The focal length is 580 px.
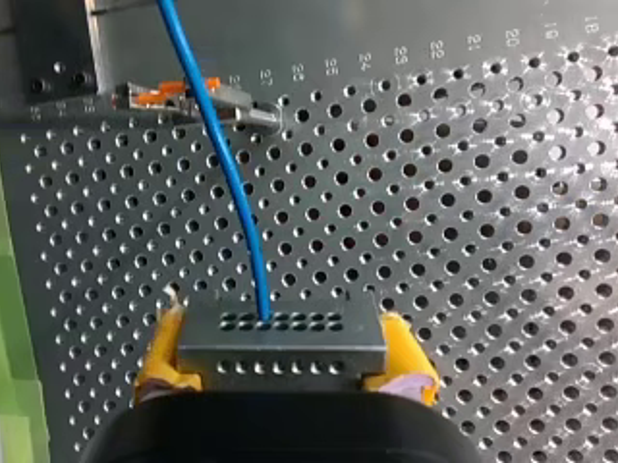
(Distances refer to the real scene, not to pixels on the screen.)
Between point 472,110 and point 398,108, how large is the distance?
41 millimetres

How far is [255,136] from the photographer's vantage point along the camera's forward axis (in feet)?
1.188

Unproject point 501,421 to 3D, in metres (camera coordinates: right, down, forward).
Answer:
(0.119, 0.118, 0.366)

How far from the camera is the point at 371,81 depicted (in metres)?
0.346

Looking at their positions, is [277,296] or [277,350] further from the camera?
[277,296]

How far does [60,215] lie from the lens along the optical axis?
38.9 centimetres

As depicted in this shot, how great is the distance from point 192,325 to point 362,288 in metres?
0.254

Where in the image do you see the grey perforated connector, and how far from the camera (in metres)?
(280, 334), 0.113 metres

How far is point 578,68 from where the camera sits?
1.077ft

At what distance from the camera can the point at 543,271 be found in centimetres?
34.5

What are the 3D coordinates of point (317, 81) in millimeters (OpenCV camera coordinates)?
(5, -89, 351)

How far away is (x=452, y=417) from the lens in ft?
1.195

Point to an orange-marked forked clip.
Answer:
[168,93]

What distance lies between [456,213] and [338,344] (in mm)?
253

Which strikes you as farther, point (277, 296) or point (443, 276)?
point (277, 296)

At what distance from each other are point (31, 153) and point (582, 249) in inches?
13.81

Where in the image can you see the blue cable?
(234, 182)

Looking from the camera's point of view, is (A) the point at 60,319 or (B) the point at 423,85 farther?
(A) the point at 60,319

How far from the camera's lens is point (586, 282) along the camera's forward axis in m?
0.343

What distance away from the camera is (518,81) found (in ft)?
1.103
